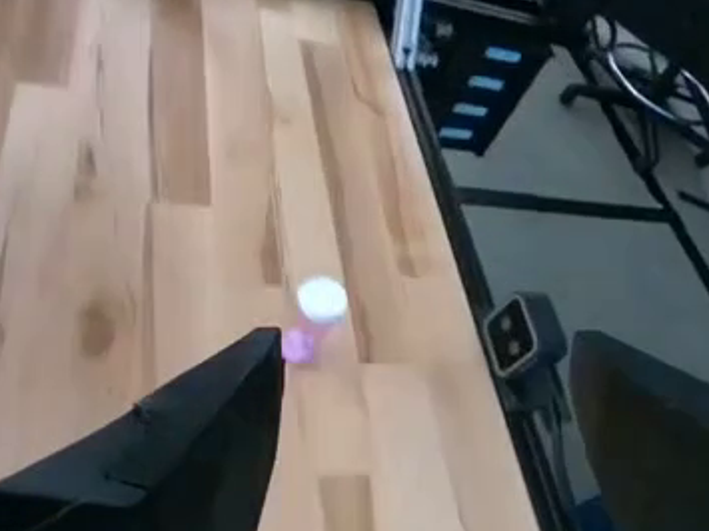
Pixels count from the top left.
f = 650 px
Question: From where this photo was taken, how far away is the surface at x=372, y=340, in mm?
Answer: 433 millimetres.

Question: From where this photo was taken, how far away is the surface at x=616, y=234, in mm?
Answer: 2035 millimetres.

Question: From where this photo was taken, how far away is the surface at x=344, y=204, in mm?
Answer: 499 millimetres.

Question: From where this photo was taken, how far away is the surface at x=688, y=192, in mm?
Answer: 2320 millimetres.

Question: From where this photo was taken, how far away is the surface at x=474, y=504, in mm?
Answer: 388 millimetres.

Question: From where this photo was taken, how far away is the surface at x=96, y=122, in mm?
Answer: 464 millimetres.

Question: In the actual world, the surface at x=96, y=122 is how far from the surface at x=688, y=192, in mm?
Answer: 2339 millimetres.

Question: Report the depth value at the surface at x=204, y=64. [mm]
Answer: 539 millimetres.

